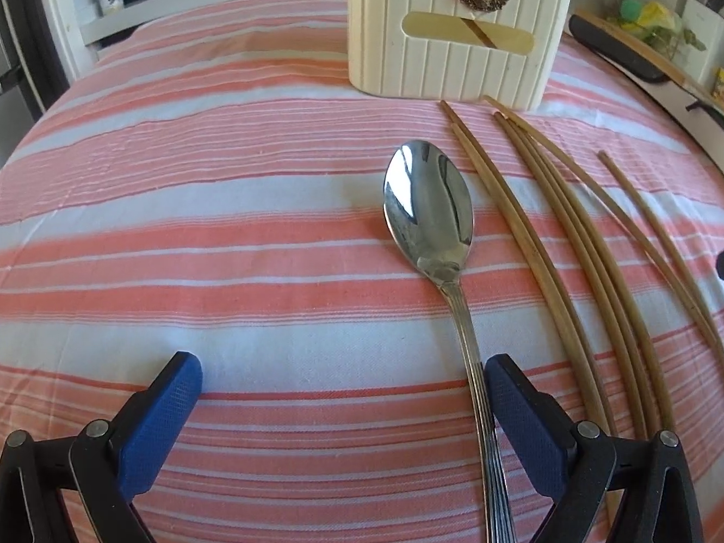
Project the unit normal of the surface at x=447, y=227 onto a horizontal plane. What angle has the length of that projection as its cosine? 68°.
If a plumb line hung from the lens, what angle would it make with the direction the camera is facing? 33°.
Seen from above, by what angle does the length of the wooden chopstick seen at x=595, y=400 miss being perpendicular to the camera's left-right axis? 18°.
